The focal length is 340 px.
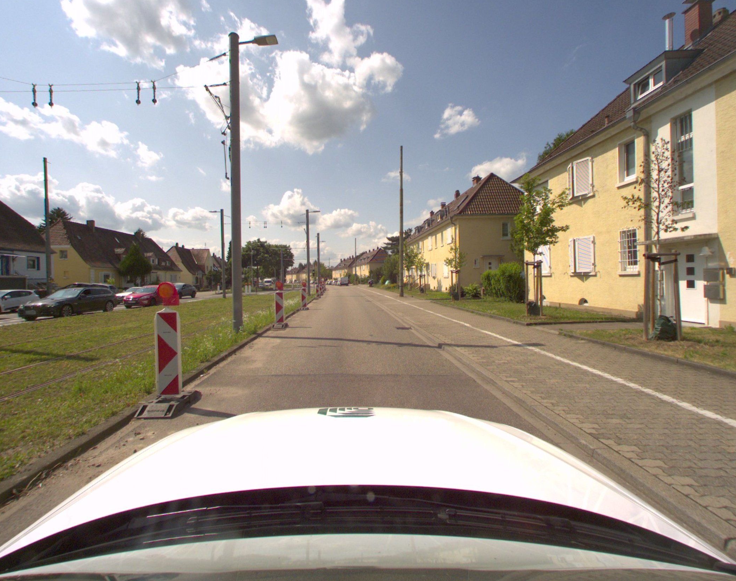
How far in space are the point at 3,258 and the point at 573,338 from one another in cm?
4293

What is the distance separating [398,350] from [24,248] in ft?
133

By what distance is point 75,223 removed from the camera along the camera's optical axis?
137 feet

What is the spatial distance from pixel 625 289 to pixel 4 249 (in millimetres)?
44228

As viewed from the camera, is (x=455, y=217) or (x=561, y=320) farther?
(x=455, y=217)

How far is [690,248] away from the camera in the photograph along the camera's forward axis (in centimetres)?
1004

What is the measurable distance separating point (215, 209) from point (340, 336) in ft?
94.4

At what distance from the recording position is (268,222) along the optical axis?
1285 inches

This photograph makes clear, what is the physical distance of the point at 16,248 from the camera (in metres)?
28.9

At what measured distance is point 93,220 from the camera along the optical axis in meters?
43.8

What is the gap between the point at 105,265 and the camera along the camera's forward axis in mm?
40845

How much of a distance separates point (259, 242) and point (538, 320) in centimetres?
6434

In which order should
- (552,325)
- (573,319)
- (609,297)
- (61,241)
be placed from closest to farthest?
(552,325)
(573,319)
(609,297)
(61,241)

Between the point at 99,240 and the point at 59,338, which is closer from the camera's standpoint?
the point at 59,338

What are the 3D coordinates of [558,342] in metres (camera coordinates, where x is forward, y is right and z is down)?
(7.63, 3.98, 1.07)

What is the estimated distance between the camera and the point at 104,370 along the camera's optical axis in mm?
5985

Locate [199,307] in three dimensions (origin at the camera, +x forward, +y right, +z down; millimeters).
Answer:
(21310, -10952, 1090)

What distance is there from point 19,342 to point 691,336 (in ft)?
54.4

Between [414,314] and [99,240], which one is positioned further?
[99,240]

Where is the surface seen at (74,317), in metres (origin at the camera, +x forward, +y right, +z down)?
(14.07, -12.97, 1.17)

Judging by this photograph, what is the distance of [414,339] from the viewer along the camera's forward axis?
28.4ft

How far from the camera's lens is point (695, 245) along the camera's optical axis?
990 centimetres

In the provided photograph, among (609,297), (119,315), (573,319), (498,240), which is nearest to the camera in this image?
(573,319)
